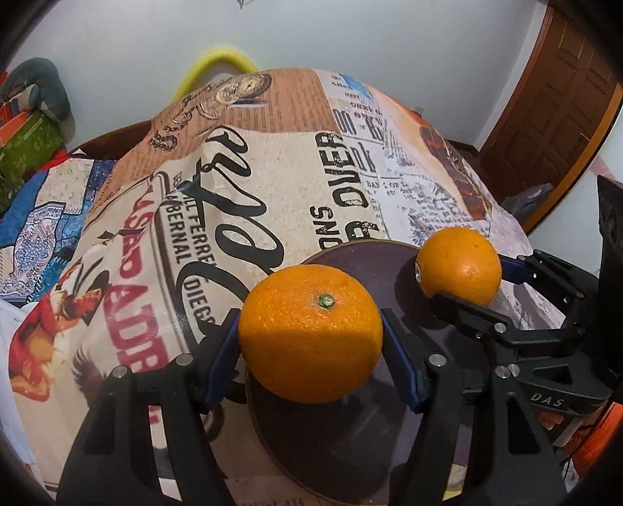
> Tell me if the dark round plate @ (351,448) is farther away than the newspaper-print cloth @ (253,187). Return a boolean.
False
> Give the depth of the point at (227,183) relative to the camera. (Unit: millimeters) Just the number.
213
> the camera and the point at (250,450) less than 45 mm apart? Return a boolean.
False
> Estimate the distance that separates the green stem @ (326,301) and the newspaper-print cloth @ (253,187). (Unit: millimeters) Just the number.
173
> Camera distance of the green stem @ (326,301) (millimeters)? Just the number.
91
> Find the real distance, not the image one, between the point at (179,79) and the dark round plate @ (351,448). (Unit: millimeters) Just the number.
1338
